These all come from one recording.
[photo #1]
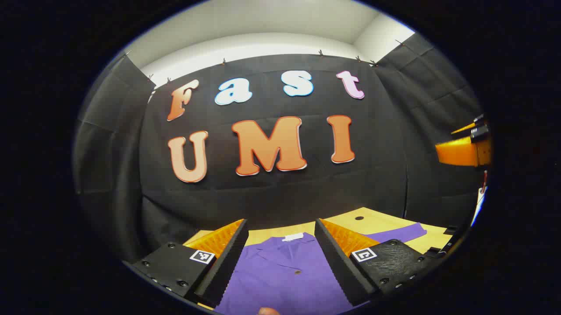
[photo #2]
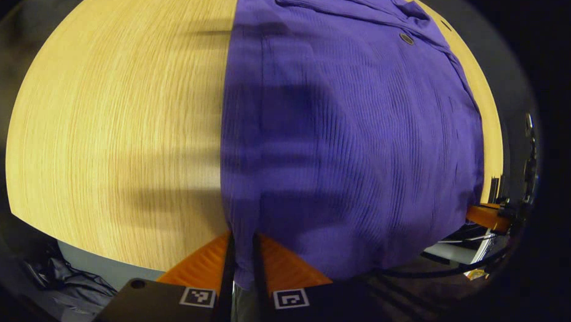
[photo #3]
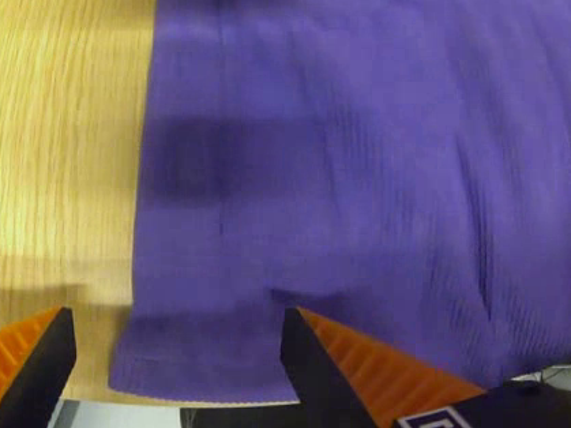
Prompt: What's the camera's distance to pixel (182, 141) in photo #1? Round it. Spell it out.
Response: seventy-four centimetres

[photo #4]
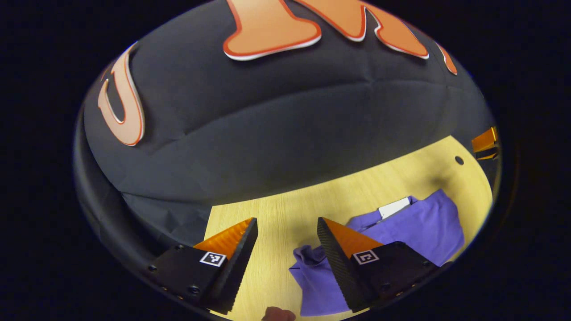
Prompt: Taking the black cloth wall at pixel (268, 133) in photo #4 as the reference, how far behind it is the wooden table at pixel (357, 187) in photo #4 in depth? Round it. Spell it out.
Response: nine centimetres

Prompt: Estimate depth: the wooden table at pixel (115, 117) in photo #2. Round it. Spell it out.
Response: twelve centimetres

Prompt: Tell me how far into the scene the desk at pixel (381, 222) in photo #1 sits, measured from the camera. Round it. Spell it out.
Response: fifty-three centimetres

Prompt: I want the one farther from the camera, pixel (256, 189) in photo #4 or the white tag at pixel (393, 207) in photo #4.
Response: pixel (256, 189) in photo #4

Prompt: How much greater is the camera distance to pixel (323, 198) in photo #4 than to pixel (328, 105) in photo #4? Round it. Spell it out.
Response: fifteen centimetres

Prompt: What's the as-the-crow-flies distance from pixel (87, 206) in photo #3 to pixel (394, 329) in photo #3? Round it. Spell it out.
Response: sixteen centimetres

